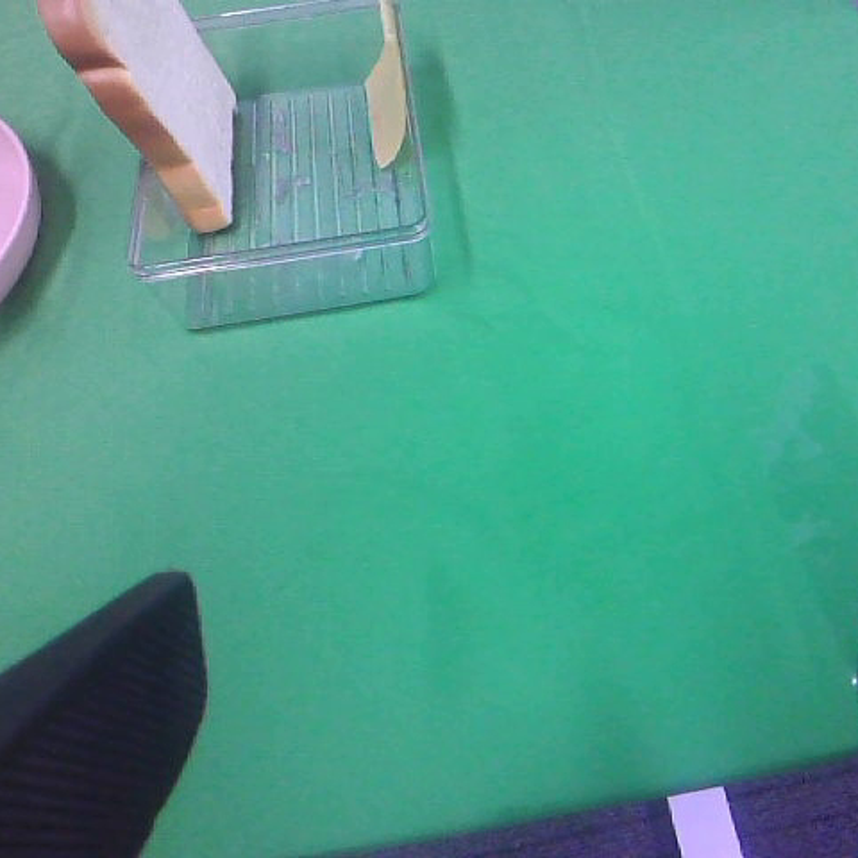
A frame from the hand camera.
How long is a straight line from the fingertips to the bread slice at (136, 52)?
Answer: 14.4 inches
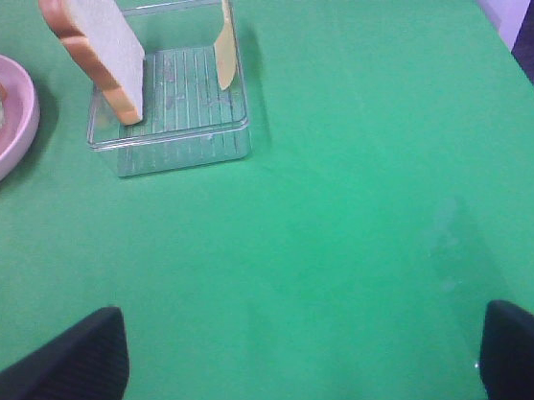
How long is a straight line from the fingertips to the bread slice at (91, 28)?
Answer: 14.5 inches
